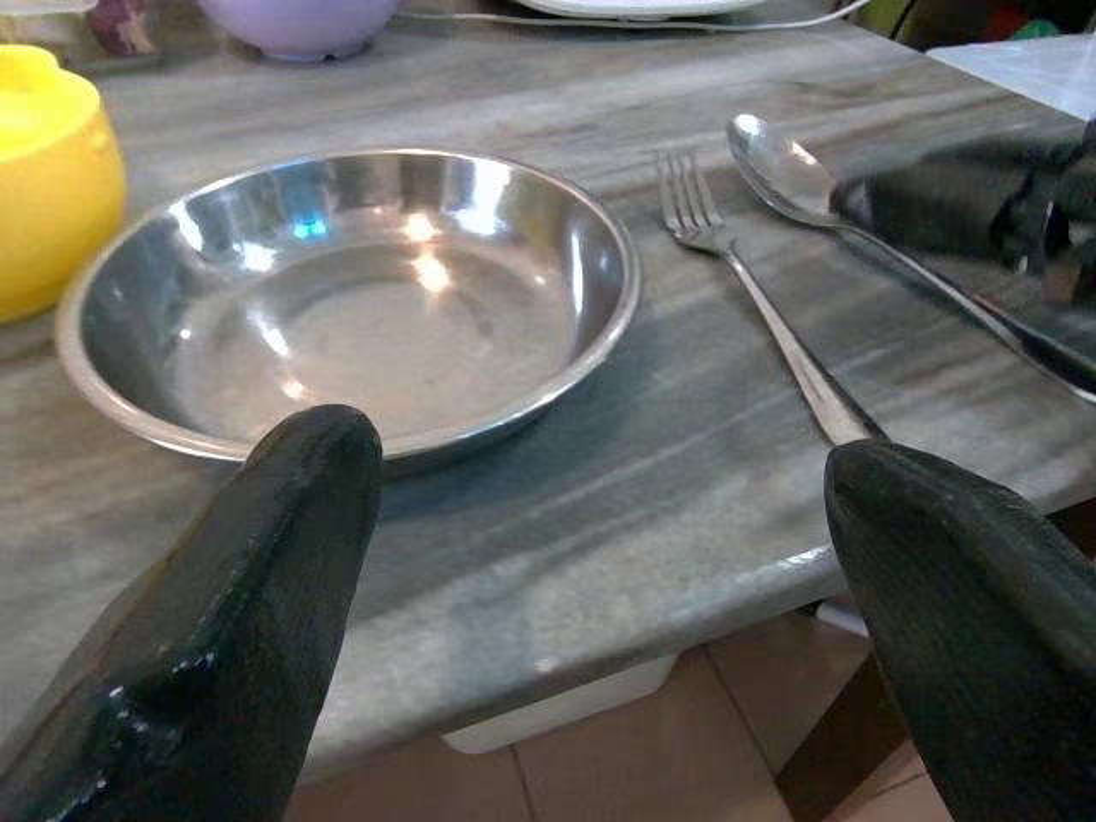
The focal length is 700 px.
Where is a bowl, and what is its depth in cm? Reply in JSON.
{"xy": [432, 290], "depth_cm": 24.0}
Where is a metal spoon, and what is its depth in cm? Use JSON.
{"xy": [790, 178], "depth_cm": 29.5}
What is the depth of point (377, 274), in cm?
24.3
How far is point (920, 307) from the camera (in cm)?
25.2
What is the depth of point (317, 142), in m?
0.336
